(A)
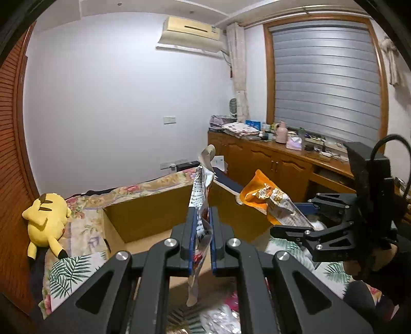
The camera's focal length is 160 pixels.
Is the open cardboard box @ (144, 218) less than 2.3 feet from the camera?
yes
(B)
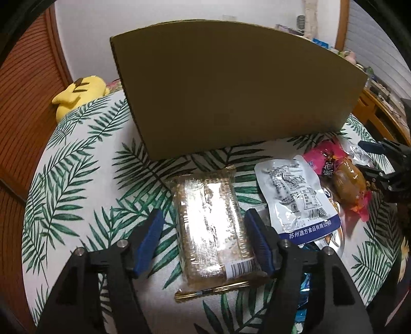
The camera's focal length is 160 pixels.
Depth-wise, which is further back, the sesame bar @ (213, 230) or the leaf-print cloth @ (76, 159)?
Farther: the leaf-print cloth
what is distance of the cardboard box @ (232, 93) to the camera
Approximately 0.4 feet.
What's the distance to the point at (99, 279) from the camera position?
Depth: 0.3 feet.
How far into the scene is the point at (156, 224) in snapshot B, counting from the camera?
Maybe 0.3 feet.
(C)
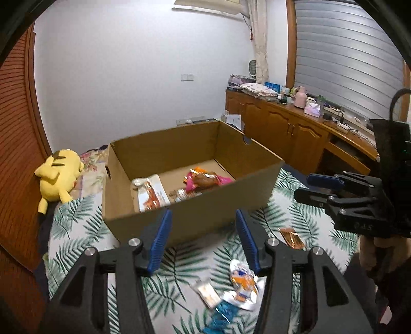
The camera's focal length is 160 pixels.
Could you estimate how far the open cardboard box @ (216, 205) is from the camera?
Somewhere near 0.8 feet.
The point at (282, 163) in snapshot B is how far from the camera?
0.5 feet, roughly.
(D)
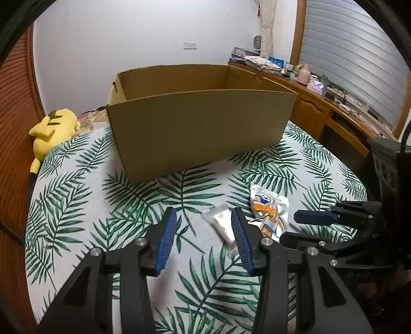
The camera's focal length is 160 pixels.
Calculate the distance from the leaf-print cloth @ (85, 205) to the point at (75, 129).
Estimated: 3.0 feet.
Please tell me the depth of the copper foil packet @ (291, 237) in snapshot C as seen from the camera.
0.8 feet, roughly.
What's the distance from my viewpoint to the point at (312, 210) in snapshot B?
Roughly 0.3 feet.
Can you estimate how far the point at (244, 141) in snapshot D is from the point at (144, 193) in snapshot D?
I'd say 0.6 feet.
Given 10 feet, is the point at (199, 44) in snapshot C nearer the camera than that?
yes
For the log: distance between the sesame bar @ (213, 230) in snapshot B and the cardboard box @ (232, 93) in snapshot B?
That's roughly 0.3 feet.
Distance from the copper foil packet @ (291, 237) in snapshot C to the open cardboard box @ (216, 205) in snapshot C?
Roughly 0.6 feet in a straight line.
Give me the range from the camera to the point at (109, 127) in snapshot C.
That's 5.4 feet.
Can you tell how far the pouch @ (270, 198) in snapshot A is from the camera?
Its depth is about 0.6 feet.
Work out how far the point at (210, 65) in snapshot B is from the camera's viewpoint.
Depth: 0.3 feet.
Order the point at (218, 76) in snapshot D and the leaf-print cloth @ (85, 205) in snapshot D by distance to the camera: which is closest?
Going with the leaf-print cloth @ (85, 205) in snapshot D.
